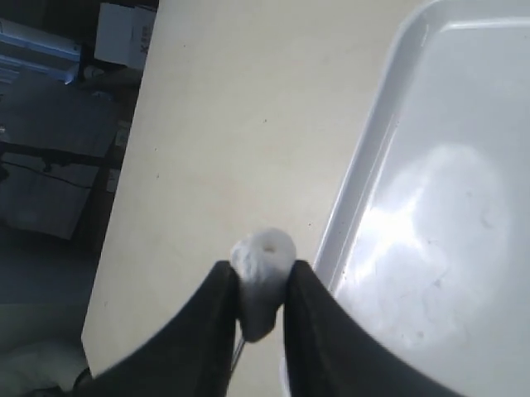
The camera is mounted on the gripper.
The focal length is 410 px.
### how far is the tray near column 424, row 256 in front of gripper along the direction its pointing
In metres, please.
Estimated 0.078 m.

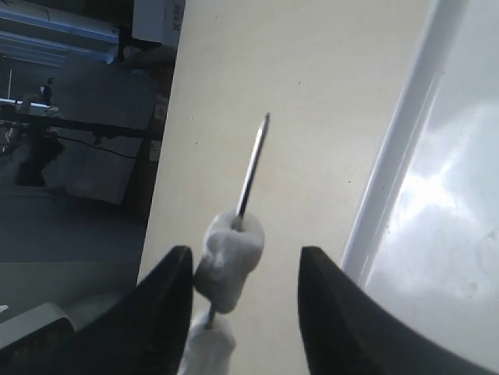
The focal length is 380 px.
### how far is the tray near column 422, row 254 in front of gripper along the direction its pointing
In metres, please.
Estimated 0.082 m.

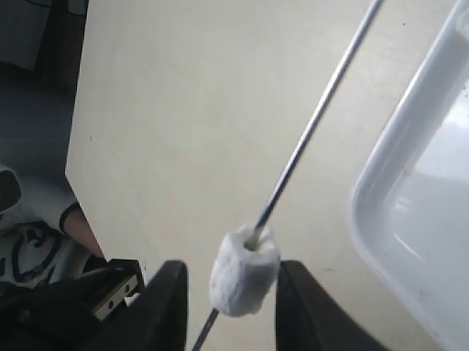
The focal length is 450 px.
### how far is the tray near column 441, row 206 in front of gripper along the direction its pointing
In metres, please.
Estimated 0.080 m.

